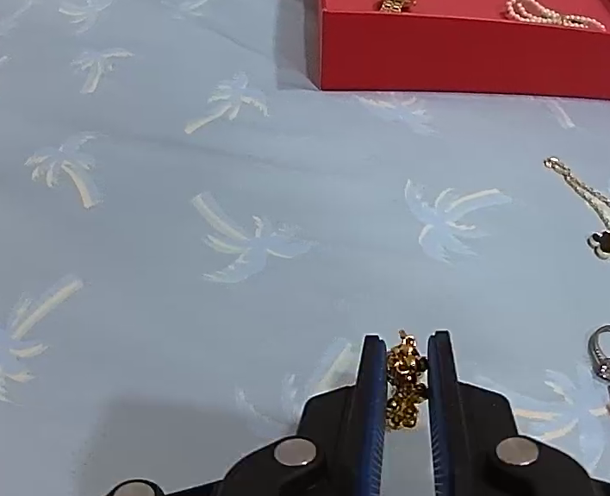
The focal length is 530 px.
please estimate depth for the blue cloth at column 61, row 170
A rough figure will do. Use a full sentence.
The distance from the camera to the blue cloth at column 61, row 170 is 23 cm.
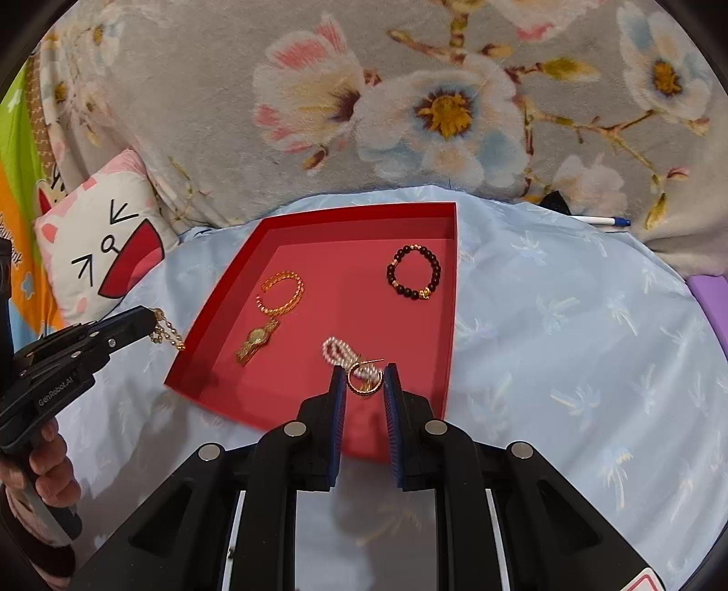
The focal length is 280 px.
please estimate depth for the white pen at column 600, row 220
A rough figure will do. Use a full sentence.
The distance from the camera to the white pen at column 600, row 220 is 28 cm.
